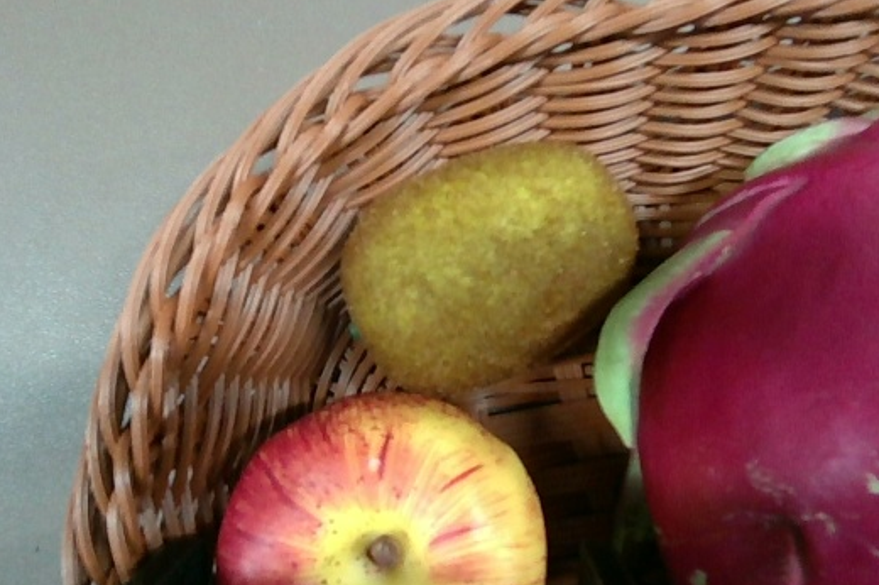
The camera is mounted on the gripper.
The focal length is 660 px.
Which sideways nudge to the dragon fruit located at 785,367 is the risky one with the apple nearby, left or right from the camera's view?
left
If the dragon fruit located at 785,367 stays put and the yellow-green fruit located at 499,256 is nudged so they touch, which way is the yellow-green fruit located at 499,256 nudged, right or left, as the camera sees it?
right
